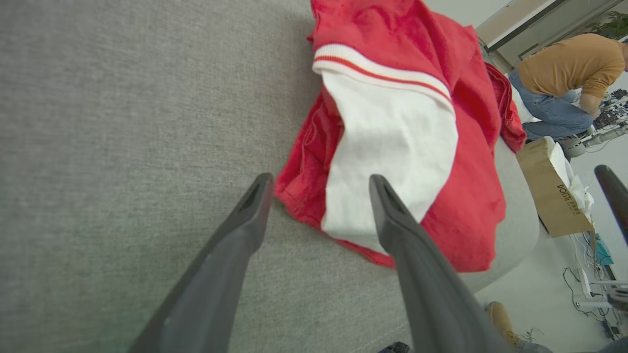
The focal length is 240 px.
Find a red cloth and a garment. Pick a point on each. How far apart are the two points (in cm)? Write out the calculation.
Red cloth: pixel (406, 37), depth ≈ 14.7 cm
Garment: pixel (579, 63), depth ≈ 131.2 cm
Gap in the image plane ≈ 159.2 cm
Depth gap = 131.2 − 14.7 = 116.5 cm
Distance = √(gap in the image plane² + depth gap²) = √(159.2² + 116.5²) = 197.3 cm
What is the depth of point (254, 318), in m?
0.109
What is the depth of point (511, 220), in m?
0.337
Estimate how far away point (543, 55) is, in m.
1.465
